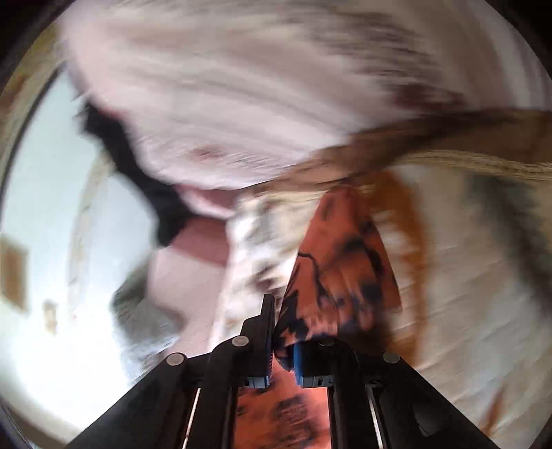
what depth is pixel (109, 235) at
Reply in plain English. Looks like 24.0 inches.
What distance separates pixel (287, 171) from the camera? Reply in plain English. Approximately 13.7 inches.
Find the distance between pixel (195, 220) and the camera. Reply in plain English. 20.7 inches.
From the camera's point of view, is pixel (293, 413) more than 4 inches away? Yes.
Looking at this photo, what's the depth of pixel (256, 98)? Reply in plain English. Maybe 5.9 inches.
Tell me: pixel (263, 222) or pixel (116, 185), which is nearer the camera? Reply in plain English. Pixel (263, 222) is nearer the lens.
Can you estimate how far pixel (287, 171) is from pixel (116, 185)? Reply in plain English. It comes to 27.1 inches.
